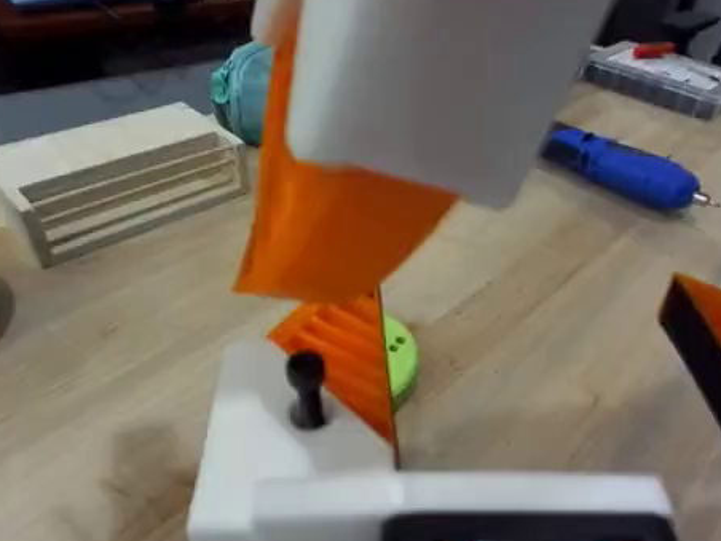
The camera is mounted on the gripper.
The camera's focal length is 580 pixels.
What depth would a depth sensor at the camera report for the spot at pixel (530, 308)? Roughly is fine. Answer in a sentence.

It's about 17 inches away.

how far away is the screwdriver seen at (622, 160) from the camera in this shot
Roughly is fine. Answer in a sentence.

I'd say 22 inches.

Camera distance of the spot at pixel (346, 181)? Roughly is fine. Tell me briefly.

Close to 3 inches.

I'd like to know which is nearer the camera: the slatted wooden rack seen at (112, 179) or the spot at pixel (602, 487). Answer in a sentence.

That's the spot at pixel (602, 487).

does the spot at pixel (232, 16) sit further than 100 inches away from the lens

no

